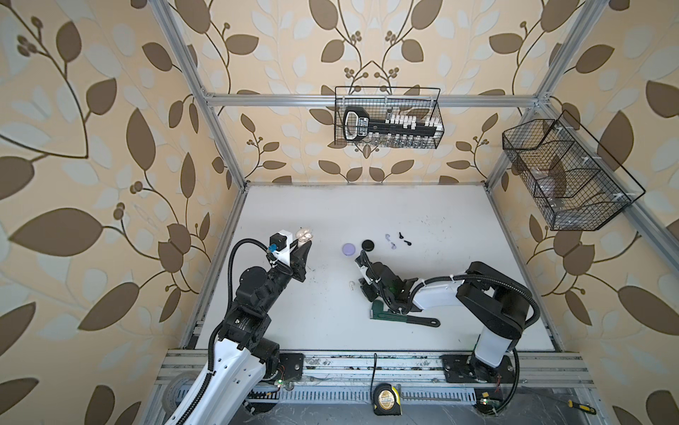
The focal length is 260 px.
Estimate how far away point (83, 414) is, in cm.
54.4
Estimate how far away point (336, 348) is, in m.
0.791
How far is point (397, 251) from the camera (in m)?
1.005
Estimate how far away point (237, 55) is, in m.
0.836
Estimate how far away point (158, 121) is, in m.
0.751
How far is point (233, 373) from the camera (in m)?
0.508
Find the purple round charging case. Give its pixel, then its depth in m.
(348, 249), 0.995 m
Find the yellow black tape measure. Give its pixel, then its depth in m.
(387, 399), 0.675 m
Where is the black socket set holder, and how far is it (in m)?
(358, 125), 0.851 m
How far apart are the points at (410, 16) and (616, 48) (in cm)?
54.6
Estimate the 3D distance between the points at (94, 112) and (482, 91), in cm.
110.3
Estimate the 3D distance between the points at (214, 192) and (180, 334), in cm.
51.6
